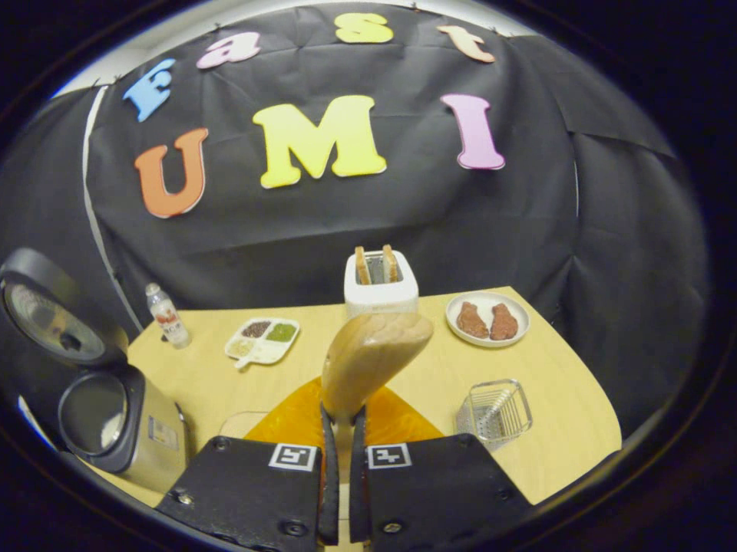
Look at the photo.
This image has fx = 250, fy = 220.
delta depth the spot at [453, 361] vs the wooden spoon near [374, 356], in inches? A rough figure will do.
13 in

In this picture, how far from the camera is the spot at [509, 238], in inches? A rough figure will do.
28 in

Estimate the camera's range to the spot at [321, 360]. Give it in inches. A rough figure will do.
18 in

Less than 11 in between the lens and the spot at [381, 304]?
no

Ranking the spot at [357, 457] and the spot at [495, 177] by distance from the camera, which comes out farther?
the spot at [495, 177]

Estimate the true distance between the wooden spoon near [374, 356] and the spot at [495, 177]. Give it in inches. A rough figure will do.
31 in

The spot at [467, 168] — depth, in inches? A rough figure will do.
25 in

